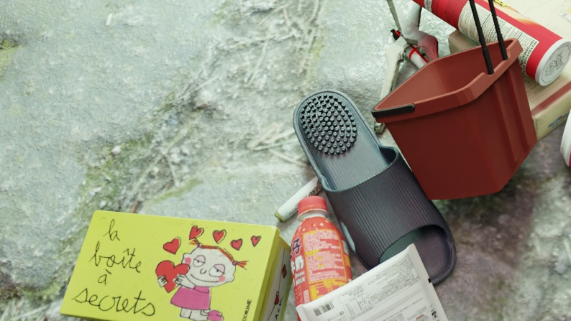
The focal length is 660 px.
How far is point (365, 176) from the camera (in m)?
0.656
